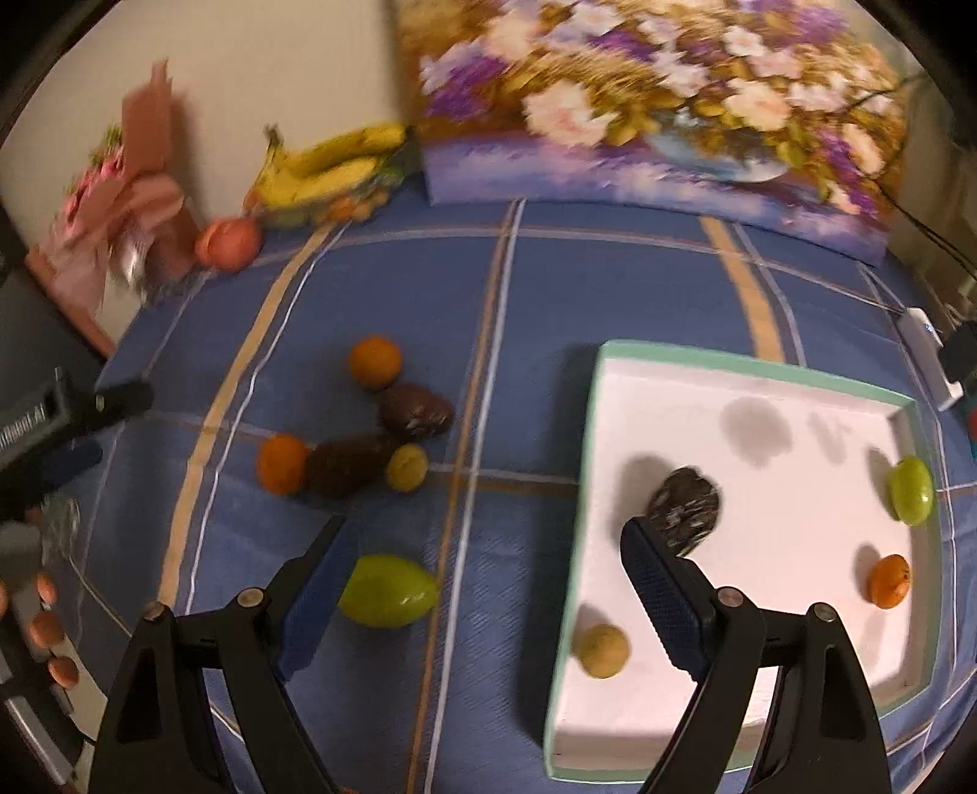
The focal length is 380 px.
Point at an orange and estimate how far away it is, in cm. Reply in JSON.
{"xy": [374, 360], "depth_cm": 23.2}
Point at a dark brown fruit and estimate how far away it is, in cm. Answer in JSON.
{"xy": [412, 411], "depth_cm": 21.0}
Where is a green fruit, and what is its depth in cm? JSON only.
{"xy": [388, 591], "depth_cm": 15.6}
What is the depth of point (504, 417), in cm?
22.6
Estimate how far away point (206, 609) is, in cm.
18.4
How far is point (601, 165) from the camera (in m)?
0.298
